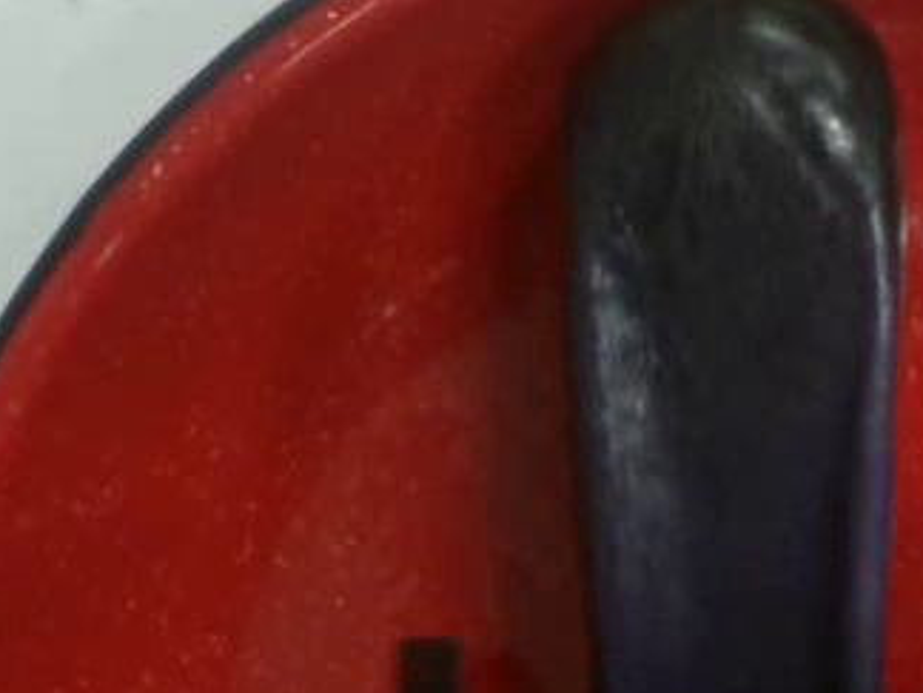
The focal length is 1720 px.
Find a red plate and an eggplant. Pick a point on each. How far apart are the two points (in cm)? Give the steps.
Red plate: pixel (246, 412), depth: about 22.7 cm
Eggplant: pixel (733, 466), depth: about 19.2 cm
Difference in the image plane: about 5.9 cm
Depth difference = 22.7 - 19.2 = 3.5 cm
Distance = sqrt(difference in the image plane^2 + depth difference^2) = sqrt(5.9^2 + 3.5^2) = 6.9 cm
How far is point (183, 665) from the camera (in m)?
0.230
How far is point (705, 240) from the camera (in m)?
0.191
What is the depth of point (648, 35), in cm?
19.4
